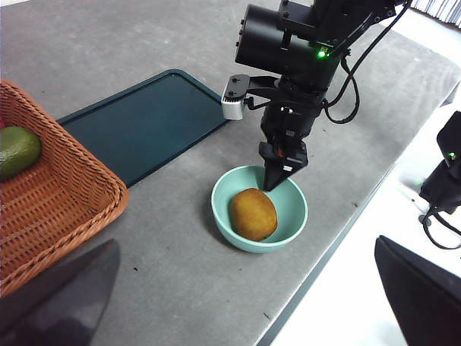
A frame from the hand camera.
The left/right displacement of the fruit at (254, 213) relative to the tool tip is 0.5 centimetres right.
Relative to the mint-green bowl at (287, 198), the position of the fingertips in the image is lower.
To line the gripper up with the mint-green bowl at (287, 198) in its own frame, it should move 5.1 centimetres right and 13.3 centimetres down.
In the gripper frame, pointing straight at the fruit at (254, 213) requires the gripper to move down.
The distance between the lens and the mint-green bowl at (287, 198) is 45.9 centimetres.
